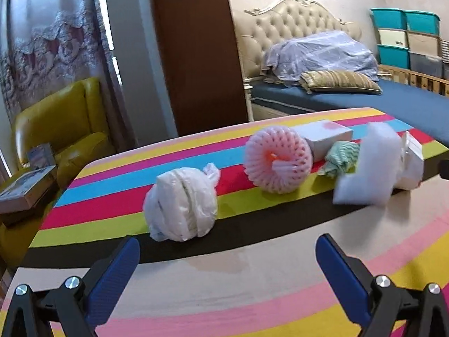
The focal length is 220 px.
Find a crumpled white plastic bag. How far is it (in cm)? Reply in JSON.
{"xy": [182, 205], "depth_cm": 18.9}
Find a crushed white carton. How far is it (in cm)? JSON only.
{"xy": [411, 160], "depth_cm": 17.2}
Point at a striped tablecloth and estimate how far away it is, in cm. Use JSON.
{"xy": [263, 296], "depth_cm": 14.8}
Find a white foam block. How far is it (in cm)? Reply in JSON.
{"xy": [367, 171], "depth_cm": 19.1}
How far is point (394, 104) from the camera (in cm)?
91.4
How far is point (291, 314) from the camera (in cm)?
12.9
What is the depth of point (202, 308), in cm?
14.6
